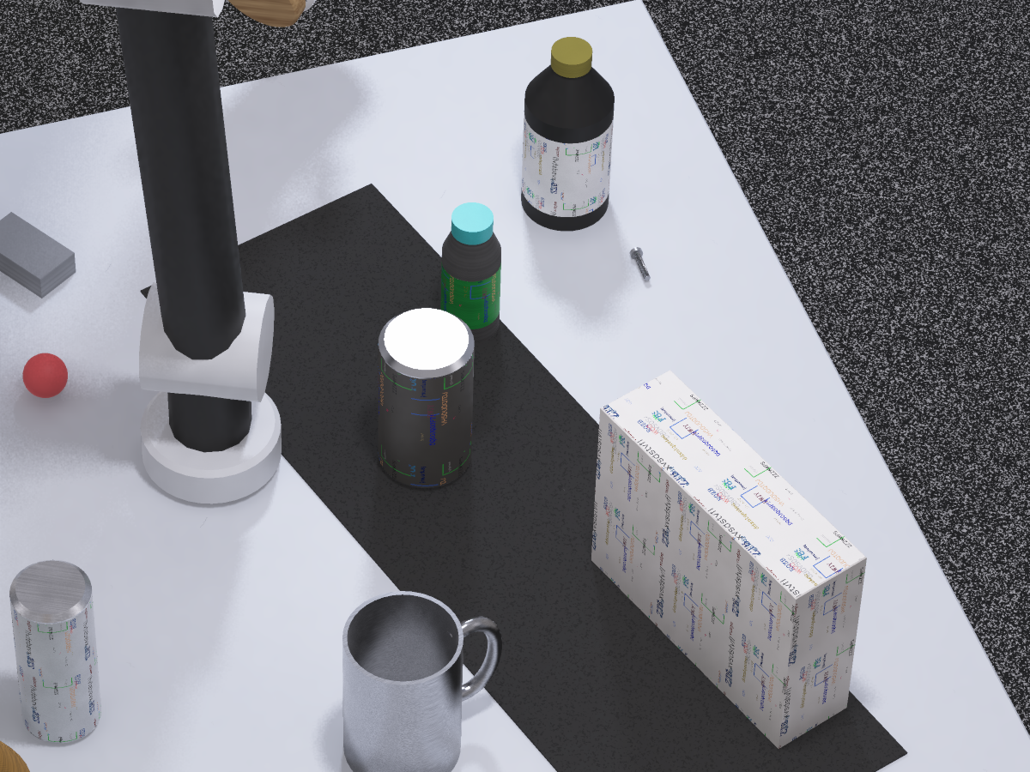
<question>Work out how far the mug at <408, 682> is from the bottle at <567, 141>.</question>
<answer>1.8 ft</answer>
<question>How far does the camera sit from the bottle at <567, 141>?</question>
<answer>9.9 ft</answer>
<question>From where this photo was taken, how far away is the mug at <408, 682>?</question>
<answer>8.7 ft</answer>
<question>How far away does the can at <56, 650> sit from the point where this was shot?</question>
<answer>8.8 ft</answer>
